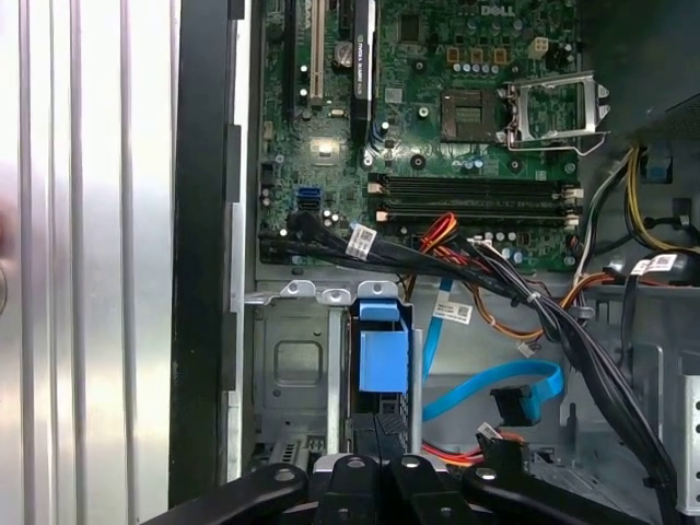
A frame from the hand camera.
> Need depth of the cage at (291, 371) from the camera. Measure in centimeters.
33.8
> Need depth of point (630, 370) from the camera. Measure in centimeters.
26.9
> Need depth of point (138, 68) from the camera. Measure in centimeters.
34.3
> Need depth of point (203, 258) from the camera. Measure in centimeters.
16.9
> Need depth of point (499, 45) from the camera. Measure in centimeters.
33.4
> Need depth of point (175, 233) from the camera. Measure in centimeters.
16.9
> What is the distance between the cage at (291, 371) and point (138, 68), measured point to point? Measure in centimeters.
27.0
